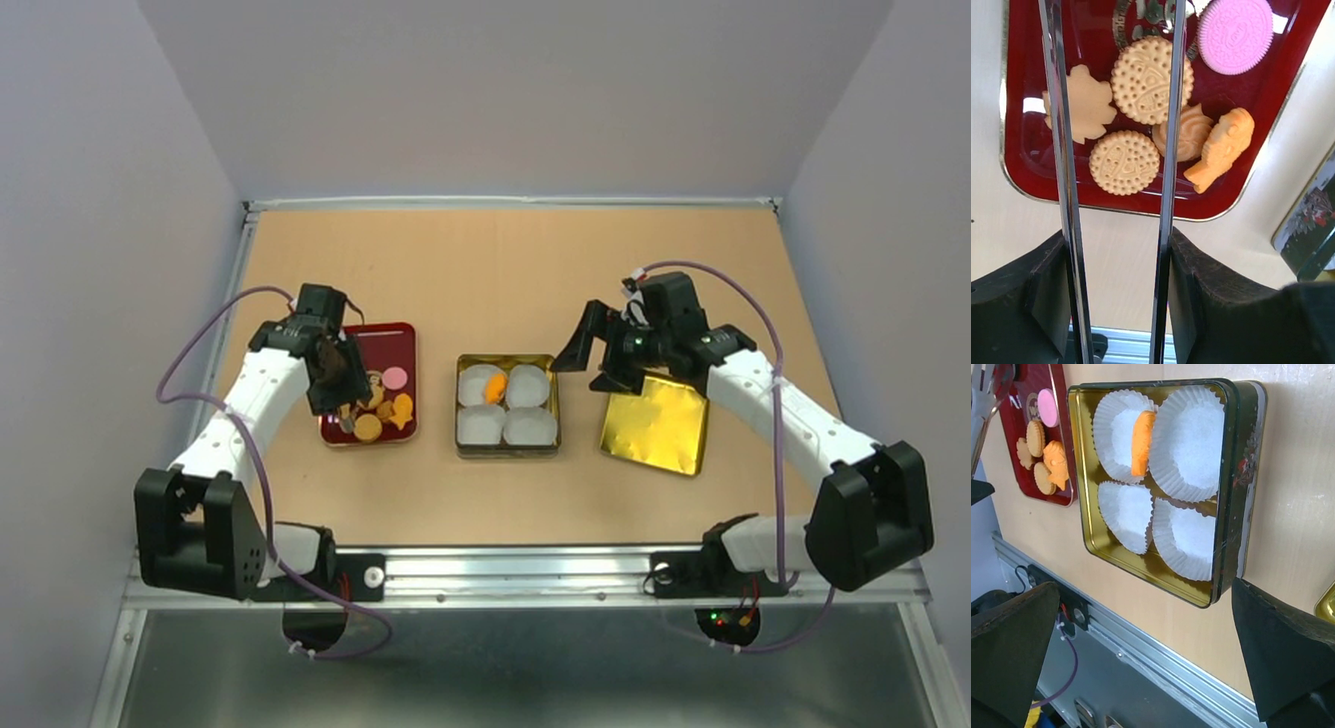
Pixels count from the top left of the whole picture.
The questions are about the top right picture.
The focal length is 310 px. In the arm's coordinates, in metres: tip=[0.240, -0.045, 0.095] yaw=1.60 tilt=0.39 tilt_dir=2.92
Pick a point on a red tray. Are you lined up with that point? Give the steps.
Red tray: at (1027, 159)
Going straight down, the gripper lands at: (1113, 168)
Offset right in the image ~ -0.058 m
Offset up in the image ~ 0.006 m
Image right, in the arm's axes = (cos(yaw), sin(yaw)) = (cos(1.60), sin(1.60)) = (-0.029, 1.000)
Image up, in the arm's axes = (-sin(yaw), cos(yaw)) = (-1.000, -0.029)
Move = offset right * image right + offset up * image up = -0.058 * (-0.029, 1.000) + 0.006 * (-1.000, -0.029) = (-0.004, -0.058) m
Goal = tip + move = (0.240, -0.045) + (-0.004, -0.058) = (0.236, -0.103) m
Length of the move = sqrt((-0.004)**2 + (-0.058)**2) = 0.058 m
Lined up (within 0.02 m)? 0.058 >= 0.02, so no
